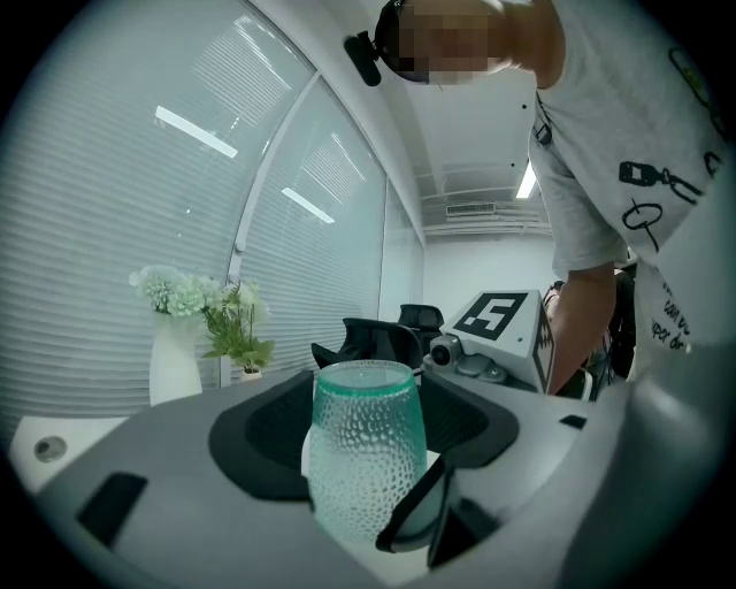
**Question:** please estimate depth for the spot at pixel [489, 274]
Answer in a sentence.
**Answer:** In camera coordinates, the spot at pixel [489, 274] has a depth of 3.12 meters.

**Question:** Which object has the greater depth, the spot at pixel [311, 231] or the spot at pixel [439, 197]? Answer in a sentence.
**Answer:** From the camera's viewpoint, the farther of the spot at pixel [311, 231] and the spot at pixel [439, 197] is the spot at pixel [439, 197].

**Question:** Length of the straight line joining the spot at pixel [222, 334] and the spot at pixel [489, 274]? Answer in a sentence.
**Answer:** The distance separating the spot at pixel [222, 334] and the spot at pixel [489, 274] is roughly 4.00 meters.

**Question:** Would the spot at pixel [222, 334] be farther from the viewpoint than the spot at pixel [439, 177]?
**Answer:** No.

